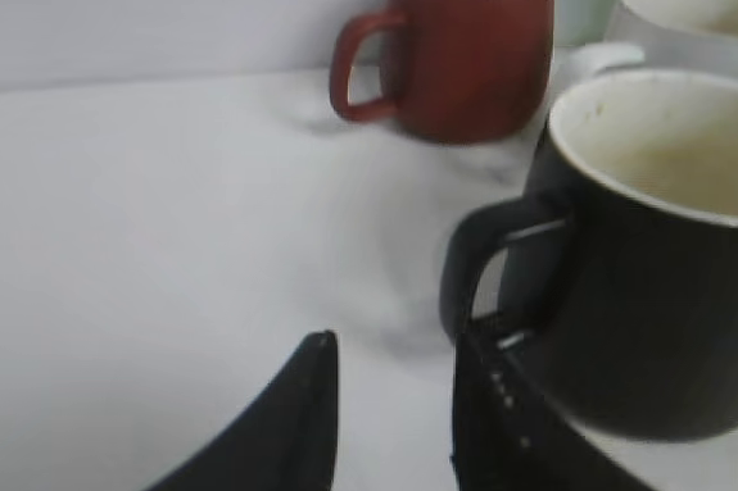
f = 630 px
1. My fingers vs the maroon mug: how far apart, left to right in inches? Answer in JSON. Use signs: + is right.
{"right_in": 1.4}
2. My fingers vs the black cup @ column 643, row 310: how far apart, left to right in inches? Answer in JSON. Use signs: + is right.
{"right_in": 2.6}
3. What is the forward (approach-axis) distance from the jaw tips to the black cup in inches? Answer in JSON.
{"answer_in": 1.8}
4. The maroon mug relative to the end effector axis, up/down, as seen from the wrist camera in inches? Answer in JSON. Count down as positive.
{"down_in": -2.0}
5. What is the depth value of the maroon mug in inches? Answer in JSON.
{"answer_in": 11.3}
